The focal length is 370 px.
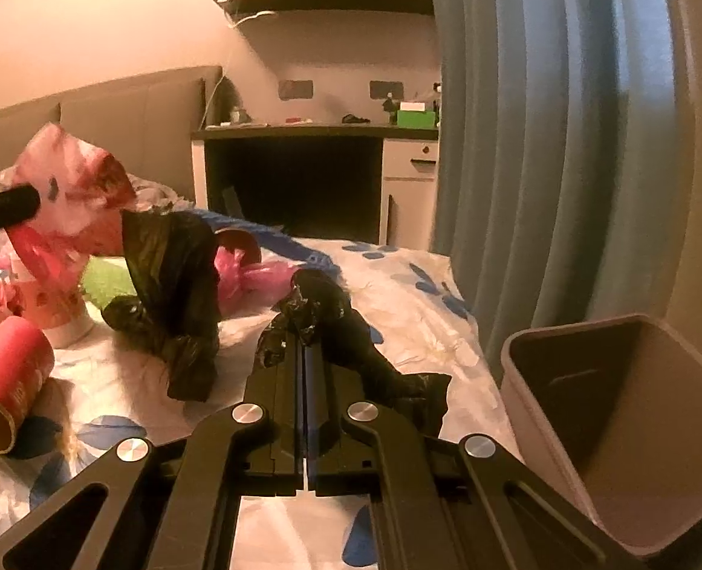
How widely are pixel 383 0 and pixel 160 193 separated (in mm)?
1336

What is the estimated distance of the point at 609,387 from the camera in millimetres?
355

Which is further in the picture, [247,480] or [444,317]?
[444,317]

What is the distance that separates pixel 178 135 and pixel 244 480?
1.723 metres

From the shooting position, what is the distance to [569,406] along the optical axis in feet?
1.164

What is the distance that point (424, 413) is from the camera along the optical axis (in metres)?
0.127

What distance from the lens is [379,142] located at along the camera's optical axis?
4.299ft

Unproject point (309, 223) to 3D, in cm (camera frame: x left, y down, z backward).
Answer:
(18.9, -28.1, -168.6)

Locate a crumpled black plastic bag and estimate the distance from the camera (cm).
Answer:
(333, 330), 12.2 cm

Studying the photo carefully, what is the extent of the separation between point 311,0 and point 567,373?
1.749 metres

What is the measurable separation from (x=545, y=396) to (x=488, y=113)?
76.9cm

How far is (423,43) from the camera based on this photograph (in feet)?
5.242

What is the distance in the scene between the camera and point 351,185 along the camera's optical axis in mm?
1572

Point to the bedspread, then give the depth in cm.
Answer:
(424,288), 44.3 cm

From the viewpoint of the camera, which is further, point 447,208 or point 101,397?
point 447,208

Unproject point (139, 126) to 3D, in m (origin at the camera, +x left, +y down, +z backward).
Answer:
(0.972, -0.732, -1.424)

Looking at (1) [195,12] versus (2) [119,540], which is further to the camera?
(1) [195,12]

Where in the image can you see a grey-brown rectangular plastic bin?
(629, 433)

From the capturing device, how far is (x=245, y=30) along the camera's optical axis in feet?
4.919

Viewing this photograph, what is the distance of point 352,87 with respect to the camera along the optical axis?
1.697 meters

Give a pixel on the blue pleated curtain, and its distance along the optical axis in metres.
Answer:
(514, 95), 0.709 metres
